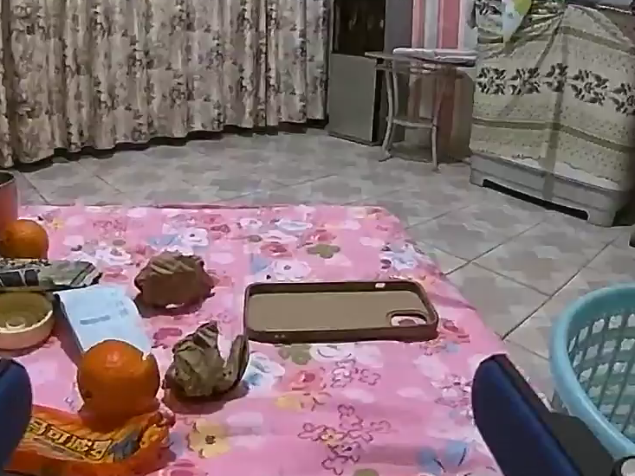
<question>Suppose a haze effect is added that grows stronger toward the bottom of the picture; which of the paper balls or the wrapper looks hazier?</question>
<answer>The wrapper.</answer>
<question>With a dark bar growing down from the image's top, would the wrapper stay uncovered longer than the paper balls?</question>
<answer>Yes.</answer>
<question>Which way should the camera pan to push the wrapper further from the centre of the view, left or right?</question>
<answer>Right.</answer>
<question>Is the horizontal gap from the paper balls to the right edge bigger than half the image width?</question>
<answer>Yes.</answer>
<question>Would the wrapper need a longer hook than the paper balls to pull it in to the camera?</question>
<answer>No.</answer>
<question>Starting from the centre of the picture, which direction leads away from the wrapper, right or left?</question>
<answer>Right.</answer>
